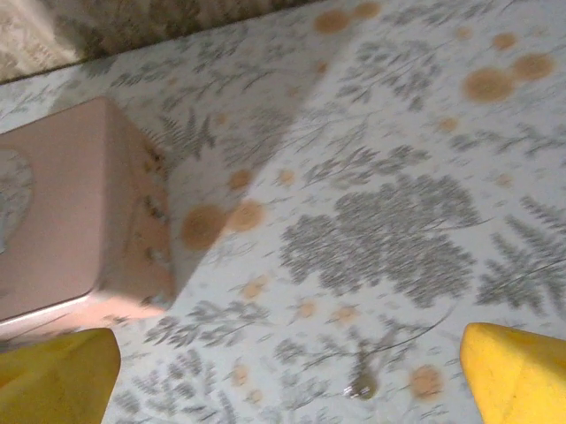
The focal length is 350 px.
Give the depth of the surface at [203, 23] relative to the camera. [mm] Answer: 440
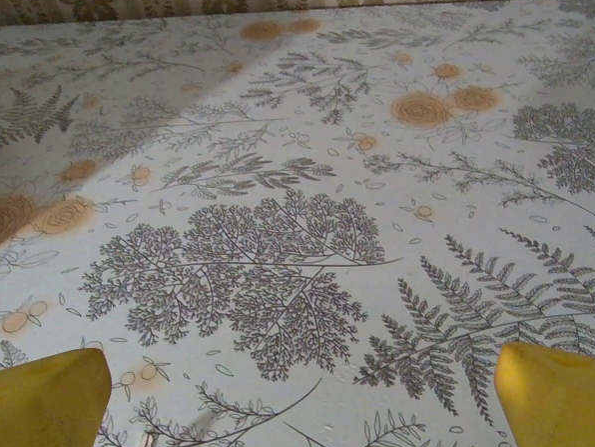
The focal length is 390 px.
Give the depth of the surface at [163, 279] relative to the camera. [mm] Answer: 199
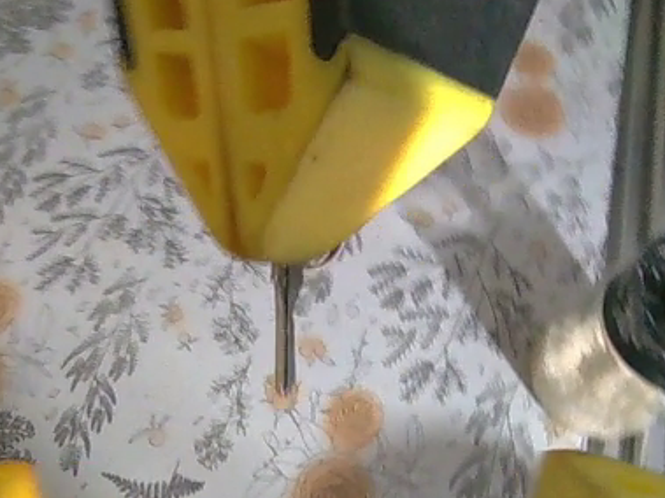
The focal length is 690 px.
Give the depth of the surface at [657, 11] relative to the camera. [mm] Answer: 478
